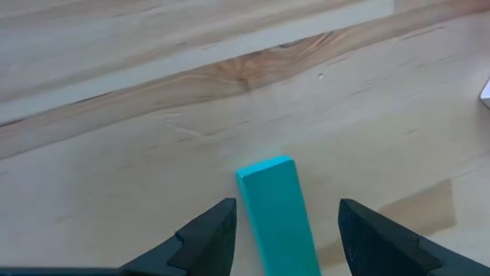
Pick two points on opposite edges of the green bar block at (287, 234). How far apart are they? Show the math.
Actual size ≈ 2.5 cm
Opposite edges: (257, 244), (310, 228)
Size in the image = √((310 − 257)² + (244 − 228)²) = 55 px
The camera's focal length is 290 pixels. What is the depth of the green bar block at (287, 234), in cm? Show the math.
Distance = focal length × actual size ÷ size in the image = 290 × 2.5 ÷ 55 = 13.2 cm
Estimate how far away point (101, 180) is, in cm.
12.0
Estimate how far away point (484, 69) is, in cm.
16.3
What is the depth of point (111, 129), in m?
0.117
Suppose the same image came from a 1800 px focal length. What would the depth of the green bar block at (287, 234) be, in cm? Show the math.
Distance = focal length × actual size ÷ size in the image = 1800 × 2.5 ÷ 55 = 81.8 cm
